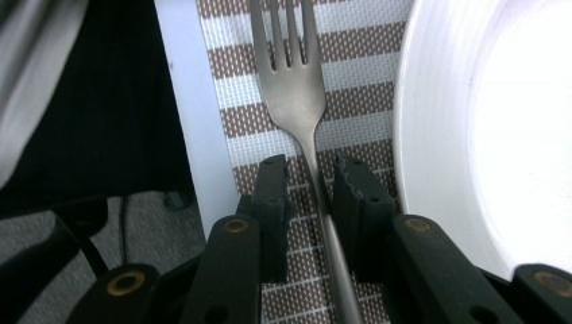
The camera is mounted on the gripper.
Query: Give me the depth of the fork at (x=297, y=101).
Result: Approximately 11.4 cm
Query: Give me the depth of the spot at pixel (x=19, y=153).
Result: Approximately 19.4 cm
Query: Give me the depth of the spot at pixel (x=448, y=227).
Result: Approximately 9.3 cm
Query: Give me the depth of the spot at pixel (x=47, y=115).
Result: Approximately 18.8 cm
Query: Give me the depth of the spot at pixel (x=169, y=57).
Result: Approximately 11.0 cm
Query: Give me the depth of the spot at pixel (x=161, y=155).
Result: Approximately 22.2 cm
